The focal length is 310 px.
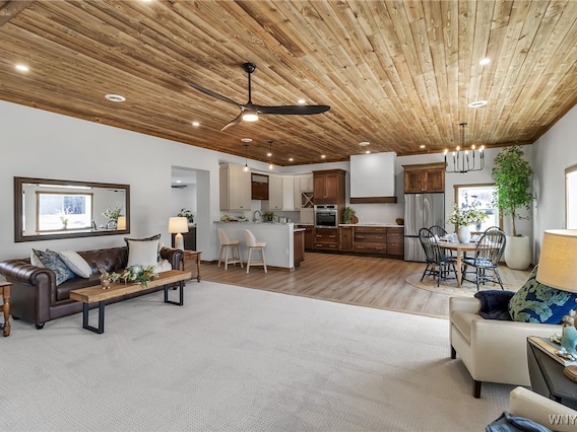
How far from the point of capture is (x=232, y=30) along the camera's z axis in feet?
8.72

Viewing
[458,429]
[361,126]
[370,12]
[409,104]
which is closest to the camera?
[458,429]

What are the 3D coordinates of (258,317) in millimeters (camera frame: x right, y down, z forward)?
(-372, 1266, 3862)

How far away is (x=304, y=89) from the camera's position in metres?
3.97

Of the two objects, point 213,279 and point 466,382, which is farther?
point 213,279

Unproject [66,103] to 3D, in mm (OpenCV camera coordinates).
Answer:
(-3196, -1615, 4447)

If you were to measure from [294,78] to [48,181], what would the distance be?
12.9 ft

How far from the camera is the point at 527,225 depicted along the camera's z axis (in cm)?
740

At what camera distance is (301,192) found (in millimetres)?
10264

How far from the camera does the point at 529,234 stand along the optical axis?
7317 mm

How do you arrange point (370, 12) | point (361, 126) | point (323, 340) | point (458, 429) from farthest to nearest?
point (361, 126), point (323, 340), point (370, 12), point (458, 429)

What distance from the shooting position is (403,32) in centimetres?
273

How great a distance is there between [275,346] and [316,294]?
1.97 meters

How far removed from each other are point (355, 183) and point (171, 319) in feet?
21.9

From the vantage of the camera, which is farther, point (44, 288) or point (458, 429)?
point (44, 288)

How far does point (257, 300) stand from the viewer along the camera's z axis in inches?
181

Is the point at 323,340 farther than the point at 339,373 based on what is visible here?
Yes

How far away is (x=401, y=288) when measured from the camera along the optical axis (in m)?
5.36

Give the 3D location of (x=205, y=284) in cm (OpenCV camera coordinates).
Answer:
(-148, 123, 555)

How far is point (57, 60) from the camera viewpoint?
10.4 ft

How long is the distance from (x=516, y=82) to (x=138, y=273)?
5.20m

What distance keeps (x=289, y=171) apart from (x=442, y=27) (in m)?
8.13

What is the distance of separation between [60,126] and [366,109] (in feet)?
15.5
